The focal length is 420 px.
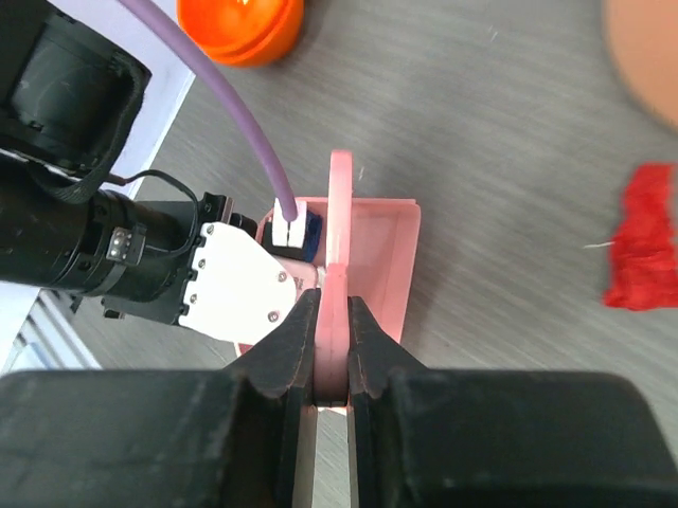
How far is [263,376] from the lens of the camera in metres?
0.076

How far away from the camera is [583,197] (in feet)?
0.893

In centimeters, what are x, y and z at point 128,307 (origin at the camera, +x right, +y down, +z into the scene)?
(-12.8, 3.2, 24.9)

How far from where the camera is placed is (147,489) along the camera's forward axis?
2.9cm

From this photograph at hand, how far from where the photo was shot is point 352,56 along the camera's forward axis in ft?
1.198

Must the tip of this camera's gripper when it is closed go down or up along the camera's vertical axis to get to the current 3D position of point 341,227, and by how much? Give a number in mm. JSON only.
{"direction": "up", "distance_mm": 29}

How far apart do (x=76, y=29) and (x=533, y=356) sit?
30.3cm

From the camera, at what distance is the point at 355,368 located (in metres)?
0.082

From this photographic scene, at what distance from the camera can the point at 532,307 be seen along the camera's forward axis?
0.279 meters

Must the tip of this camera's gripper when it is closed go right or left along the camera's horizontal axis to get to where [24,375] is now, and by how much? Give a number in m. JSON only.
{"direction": "left", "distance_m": 0.024}

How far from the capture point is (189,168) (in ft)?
1.444

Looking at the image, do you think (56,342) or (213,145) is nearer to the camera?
(213,145)

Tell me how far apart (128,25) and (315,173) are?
11.14 inches

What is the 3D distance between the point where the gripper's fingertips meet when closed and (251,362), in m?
0.066

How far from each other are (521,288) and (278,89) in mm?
284

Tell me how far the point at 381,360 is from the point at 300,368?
1.7 cm

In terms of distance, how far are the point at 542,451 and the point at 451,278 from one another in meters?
0.282

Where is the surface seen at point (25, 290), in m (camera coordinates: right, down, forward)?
(-0.401, 0.047, 0.523)

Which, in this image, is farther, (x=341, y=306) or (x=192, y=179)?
(x=192, y=179)

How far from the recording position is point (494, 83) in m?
0.307

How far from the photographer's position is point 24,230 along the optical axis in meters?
0.175

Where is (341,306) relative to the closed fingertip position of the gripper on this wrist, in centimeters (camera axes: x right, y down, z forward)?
(0.3, -0.3, -3.0)

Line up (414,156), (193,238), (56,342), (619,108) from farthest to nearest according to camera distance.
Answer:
(56,342) > (414,156) > (619,108) > (193,238)

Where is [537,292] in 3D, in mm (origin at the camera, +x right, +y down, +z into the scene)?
(133, 26, 278)

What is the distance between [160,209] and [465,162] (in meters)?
0.216

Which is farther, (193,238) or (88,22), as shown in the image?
(88,22)

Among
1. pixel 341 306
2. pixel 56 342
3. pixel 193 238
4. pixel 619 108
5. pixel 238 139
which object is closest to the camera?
pixel 341 306
